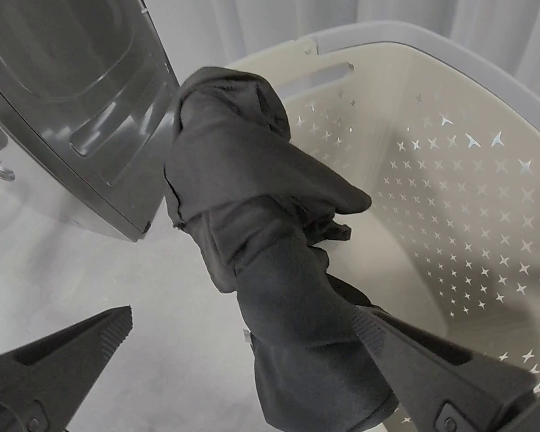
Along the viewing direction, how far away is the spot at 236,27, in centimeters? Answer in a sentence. The distance between the lens and the spot at 236,27 is 39.7 cm.
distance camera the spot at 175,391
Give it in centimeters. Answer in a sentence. Along the camera's viewing axis, the spot at 175,391 is 35.7 cm out.
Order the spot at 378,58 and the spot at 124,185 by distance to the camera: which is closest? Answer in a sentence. Checking the spot at 378,58 against the spot at 124,185, the one with less depth is the spot at 378,58.
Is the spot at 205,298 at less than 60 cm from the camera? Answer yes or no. yes
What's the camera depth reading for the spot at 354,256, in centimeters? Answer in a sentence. From where the picture was taken, the spot at 354,256 is about 43.5 cm away.
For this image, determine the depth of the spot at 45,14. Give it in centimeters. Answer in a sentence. The spot at 45,14 is at a depth of 16.6 cm.
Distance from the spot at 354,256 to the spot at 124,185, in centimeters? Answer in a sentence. The real-world distance between the spot at 124,185 and the spot at 354,256 is approximately 47.0 cm.
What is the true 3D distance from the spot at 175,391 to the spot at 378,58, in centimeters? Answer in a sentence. The direct distance between the spot at 175,391 and the spot at 378,58 works out to 59.0 cm.
